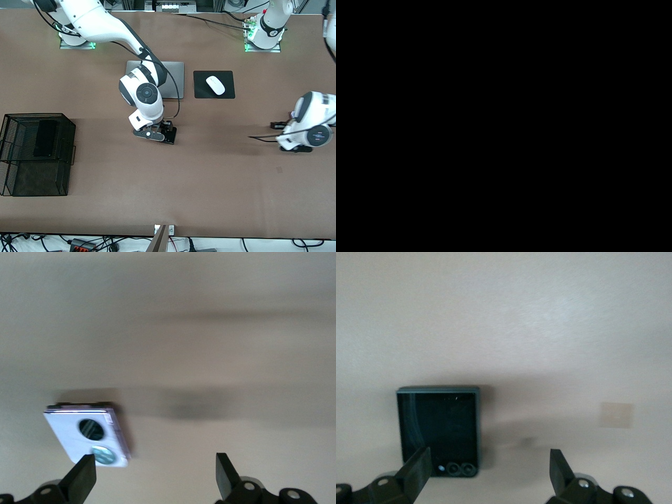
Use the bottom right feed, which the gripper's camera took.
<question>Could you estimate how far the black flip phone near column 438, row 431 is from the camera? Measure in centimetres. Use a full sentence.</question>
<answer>The black flip phone near column 438, row 431 lies at roughly 17.6 centimetres from the camera.</answer>
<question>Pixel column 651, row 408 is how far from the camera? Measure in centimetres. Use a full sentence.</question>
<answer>The distance between the lens and pixel column 651, row 408 is 18.8 centimetres.</answer>
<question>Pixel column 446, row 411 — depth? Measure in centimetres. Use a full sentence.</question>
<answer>Pixel column 446, row 411 has a depth from the camera of 17.4 centimetres.</answer>
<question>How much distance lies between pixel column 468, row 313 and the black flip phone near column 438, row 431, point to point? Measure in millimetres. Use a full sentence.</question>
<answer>distance from pixel column 468, row 313 to the black flip phone near column 438, row 431 is roughly 108 millimetres</answer>
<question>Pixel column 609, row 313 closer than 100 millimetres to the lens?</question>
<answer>no</answer>
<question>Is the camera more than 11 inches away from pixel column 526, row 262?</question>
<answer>no</answer>
